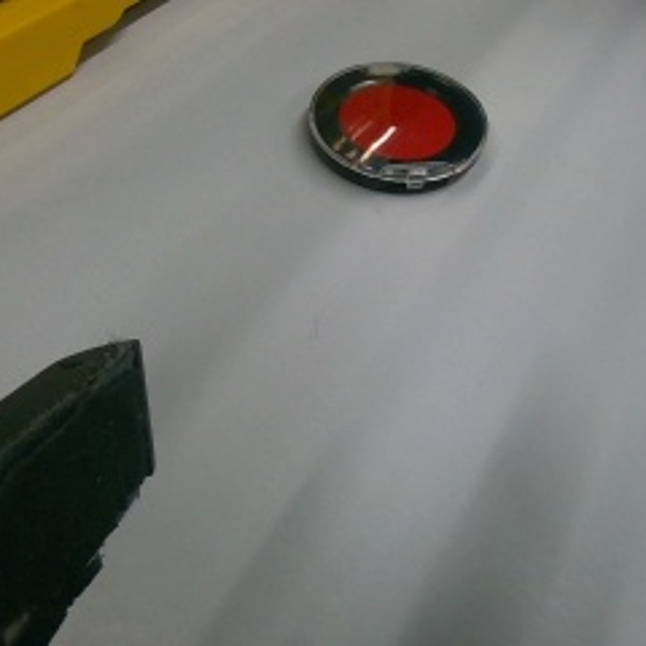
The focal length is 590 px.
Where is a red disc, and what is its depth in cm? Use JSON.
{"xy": [399, 127], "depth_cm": 20.2}
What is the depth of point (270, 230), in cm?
18.3
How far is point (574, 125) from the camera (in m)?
0.226
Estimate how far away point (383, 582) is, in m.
0.129
